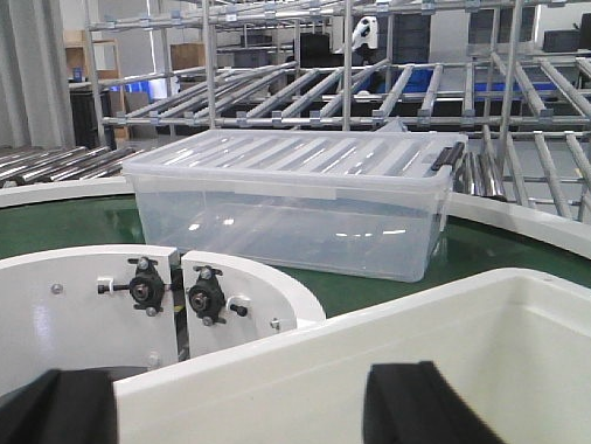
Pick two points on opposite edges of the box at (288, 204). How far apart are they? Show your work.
Actual span ≈ 55.0 cm
Opposite edges: (137, 203), (443, 207)
Span in pixels = √((443 − 137)² + (207 − 203)²) = 306 px
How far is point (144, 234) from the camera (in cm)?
113.2
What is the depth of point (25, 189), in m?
1.499
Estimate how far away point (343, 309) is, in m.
0.848
